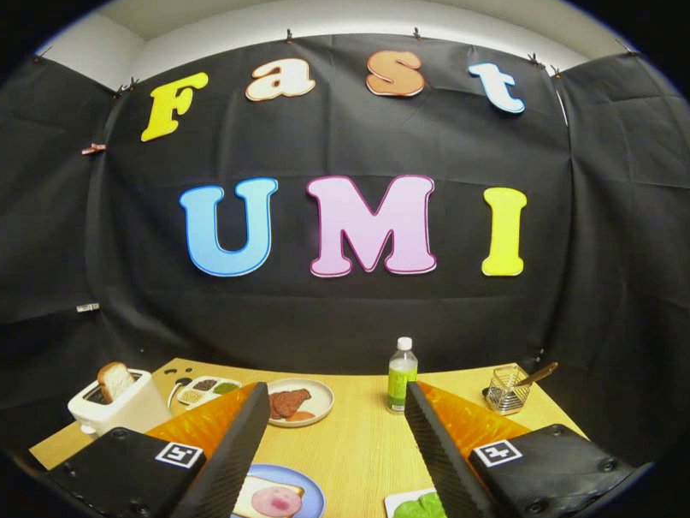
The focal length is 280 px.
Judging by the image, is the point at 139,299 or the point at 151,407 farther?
the point at 139,299

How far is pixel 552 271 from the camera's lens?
0.755 m

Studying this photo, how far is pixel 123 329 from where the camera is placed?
0.791m

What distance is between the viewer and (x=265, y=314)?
77.5cm

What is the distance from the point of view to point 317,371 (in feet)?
2.560

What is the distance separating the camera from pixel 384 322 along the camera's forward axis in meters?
0.766

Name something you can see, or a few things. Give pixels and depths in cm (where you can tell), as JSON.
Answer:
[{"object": "blue plate", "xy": [309, 516]}, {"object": "toaster", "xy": [117, 409]}, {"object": "white tray", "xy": [398, 500]}, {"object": "table", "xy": [361, 452], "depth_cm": 39.3}]

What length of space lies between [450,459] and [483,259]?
78.2 cm

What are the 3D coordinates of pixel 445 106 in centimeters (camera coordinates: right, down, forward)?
(30.9, -54.9, 71.2)

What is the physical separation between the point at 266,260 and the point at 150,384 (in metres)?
0.484

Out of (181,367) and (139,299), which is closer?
(181,367)

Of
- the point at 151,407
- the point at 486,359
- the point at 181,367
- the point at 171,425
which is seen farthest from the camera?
the point at 486,359

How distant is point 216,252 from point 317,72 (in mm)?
731

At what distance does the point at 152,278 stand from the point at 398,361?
82.4cm

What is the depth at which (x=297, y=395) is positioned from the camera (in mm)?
582

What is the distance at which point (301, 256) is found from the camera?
2.484 feet

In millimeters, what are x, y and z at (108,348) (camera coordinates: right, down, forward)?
(-920, 378, 736)

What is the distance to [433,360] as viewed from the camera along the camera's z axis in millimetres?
774
